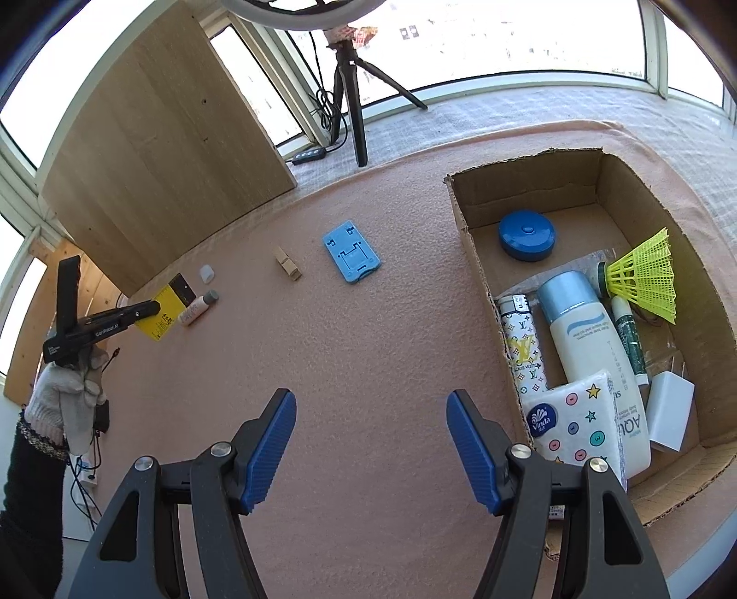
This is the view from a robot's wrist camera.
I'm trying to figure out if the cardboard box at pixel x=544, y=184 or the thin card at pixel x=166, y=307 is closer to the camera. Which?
The cardboard box is nearer.
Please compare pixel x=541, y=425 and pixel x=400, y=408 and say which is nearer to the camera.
Should be pixel x=541, y=425.
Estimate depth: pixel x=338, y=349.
I'd estimate 237 millimeters.
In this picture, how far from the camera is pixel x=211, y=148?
It's about 323 millimeters away.
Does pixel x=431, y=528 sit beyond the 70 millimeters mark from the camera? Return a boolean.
True
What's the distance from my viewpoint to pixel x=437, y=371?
The depth is 197 millimeters.
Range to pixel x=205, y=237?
It's 444 millimeters away.
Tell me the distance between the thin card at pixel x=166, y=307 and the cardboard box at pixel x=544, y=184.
Around 452 millimeters.
